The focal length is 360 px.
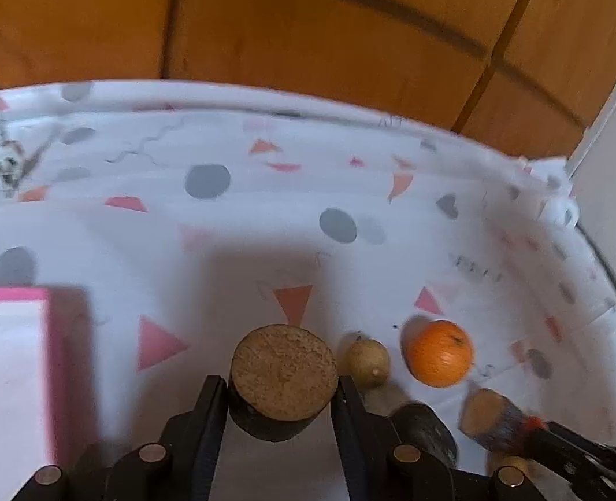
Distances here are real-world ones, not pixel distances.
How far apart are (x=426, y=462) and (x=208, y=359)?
117mm

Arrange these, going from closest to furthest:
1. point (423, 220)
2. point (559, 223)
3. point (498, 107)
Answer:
point (423, 220) < point (498, 107) < point (559, 223)

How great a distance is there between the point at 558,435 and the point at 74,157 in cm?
38.0

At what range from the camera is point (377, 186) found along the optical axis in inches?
11.60

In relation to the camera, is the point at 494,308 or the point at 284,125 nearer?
the point at 494,308

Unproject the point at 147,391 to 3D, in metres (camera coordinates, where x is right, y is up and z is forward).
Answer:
(-0.070, -0.060, 0.134)

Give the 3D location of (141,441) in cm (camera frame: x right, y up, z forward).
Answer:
(-6.7, -7.7, 11.8)

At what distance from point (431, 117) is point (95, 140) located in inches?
15.99

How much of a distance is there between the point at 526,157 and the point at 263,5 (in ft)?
1.734

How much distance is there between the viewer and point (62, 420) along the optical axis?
103 mm

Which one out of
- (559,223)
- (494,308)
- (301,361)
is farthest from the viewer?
(559,223)

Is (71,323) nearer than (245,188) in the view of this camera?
Yes

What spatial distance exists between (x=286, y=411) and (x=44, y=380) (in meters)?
0.086

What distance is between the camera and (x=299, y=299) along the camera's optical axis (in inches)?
8.10

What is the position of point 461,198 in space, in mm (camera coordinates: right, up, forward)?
(161, 57, 346)

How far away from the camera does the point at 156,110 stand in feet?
0.953

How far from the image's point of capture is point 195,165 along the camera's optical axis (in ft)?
0.742

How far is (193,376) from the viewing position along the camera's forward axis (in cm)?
14.8

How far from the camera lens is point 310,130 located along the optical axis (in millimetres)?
347

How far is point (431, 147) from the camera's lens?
1.438 feet

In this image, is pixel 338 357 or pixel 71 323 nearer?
pixel 71 323

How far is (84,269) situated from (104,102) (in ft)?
0.626

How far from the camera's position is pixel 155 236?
19.3 centimetres
